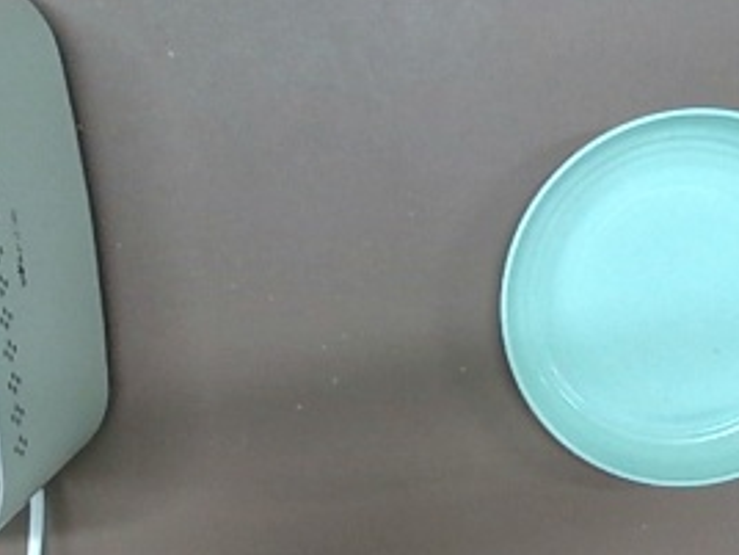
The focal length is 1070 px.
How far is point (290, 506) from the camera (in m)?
0.59
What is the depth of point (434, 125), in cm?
55.4
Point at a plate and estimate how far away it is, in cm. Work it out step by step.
Pixel: (690, 269)
Endpoints: (690, 109), (690, 484)
Size in pixels = 484 - 109 = 375 px
Real size ≈ 19.9 cm
Distance from the camera = focal length × real size / size in pixels = 1070 × 19.9 / 375 = 56.8 cm
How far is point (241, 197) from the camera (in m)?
0.56
